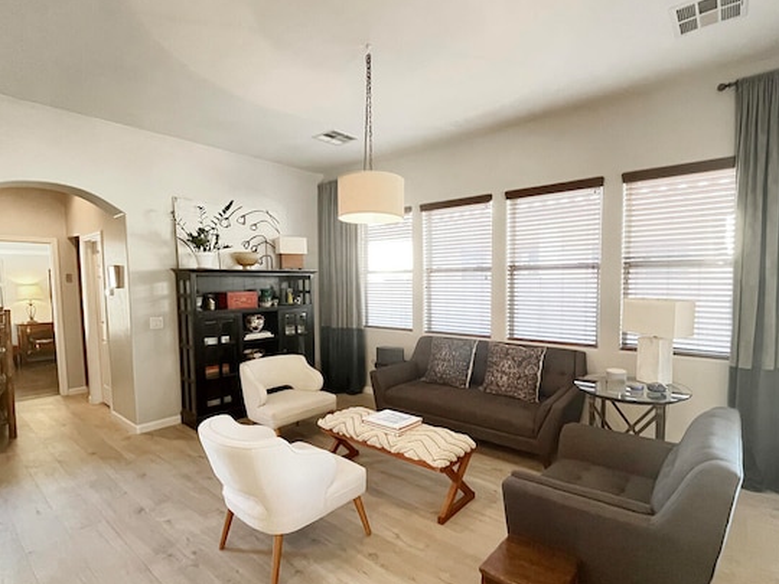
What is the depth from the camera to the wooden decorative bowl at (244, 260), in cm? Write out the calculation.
Edge pixels: (231, 255), (260, 257)
Real size across the line of sight: about 32.1 cm
Size in pixels = sqrt((260 - 231)^2 + (257 - 255)^2) = 29 px
Focal length: about 440 px
Distance from the camera = focal length * real size / size in pixels = 440 * 32.1 / 29 = 487.0 cm
